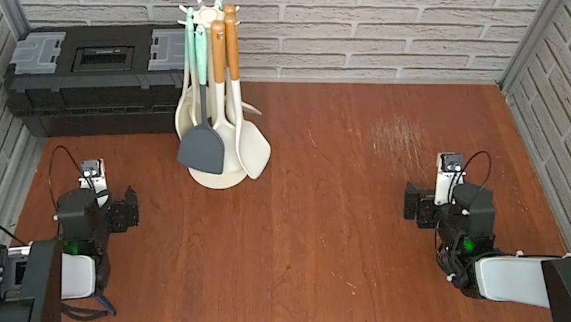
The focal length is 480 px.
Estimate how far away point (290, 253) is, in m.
0.943
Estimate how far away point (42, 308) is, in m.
0.469
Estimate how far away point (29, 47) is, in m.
1.053
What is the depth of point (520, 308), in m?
0.880
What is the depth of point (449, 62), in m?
1.234
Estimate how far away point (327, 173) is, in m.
1.065
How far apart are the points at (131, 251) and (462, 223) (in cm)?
60.3
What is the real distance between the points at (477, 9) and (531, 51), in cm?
17.9
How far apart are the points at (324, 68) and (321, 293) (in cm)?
57.9
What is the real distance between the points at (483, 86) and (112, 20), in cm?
93.1
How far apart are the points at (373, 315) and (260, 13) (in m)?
0.681
